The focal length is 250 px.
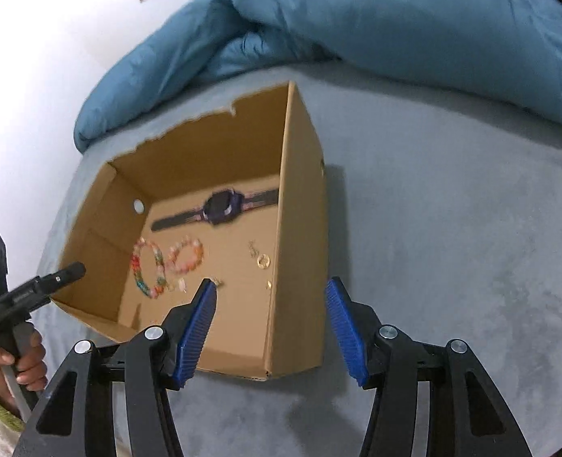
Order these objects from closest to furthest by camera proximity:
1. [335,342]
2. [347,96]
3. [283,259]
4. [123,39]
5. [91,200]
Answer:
[283,259] < [335,342] < [91,200] < [347,96] < [123,39]

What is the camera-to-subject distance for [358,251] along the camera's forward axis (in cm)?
23.0

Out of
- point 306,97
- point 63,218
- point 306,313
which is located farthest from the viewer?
point 63,218

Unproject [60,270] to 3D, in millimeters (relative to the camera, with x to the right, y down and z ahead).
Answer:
(-240, 48, 192)

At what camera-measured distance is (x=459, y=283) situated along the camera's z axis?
0.587ft

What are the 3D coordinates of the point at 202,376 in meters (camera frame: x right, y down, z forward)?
(-0.081, 0.156, 0.222)

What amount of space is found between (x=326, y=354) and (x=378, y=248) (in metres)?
0.11

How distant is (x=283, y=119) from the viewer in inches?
9.58

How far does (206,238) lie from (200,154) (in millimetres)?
108

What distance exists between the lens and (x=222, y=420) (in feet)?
0.63

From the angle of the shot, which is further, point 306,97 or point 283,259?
point 306,97

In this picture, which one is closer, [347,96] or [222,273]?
[222,273]

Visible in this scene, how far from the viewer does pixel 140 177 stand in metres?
0.35

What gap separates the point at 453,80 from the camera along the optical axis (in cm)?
22.9

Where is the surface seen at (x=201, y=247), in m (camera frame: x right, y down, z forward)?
(-0.099, 0.024, 0.303)

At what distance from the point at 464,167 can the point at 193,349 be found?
295mm

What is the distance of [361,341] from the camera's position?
0.242 ft

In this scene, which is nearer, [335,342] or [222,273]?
[335,342]

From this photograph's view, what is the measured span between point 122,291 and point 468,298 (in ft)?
1.41

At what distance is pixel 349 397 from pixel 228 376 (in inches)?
4.61

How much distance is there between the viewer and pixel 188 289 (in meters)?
0.28

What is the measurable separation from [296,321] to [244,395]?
0.403 ft

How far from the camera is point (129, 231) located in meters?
0.34
